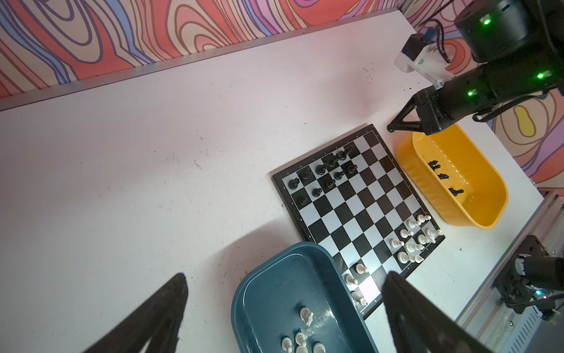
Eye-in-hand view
How much approach distance remains between the fingertips and the board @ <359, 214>? A rough figure will do. Write numbers in words. -> Twenty-six centimetres.
What's the approach distance from the fingertips to the tiny black plastic chessman @ <294, 181>? A rough figure will do. Write numbers in words. -> Twenty-five centimetres.
Is the board right of the gripper or left of it? -> Right.
Is the target, the tiny black plastic chessman @ <294, 181>, left or right of where the fingers are? -> Right.
